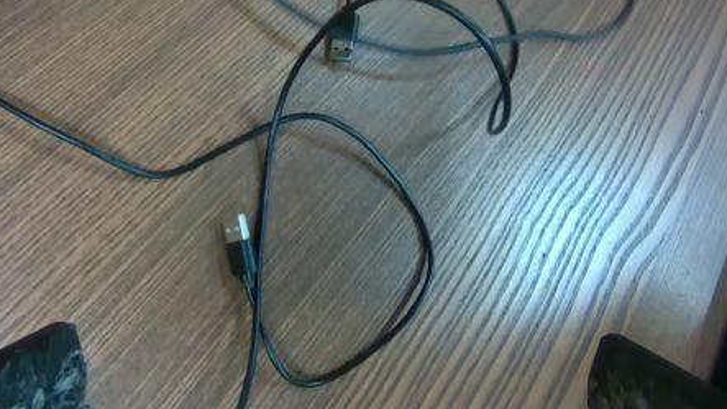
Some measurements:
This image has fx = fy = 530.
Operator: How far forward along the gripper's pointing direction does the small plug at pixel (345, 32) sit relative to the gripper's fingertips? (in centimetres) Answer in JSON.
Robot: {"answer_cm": 24.0}
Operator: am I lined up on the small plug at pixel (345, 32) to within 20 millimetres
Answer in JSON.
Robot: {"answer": true}
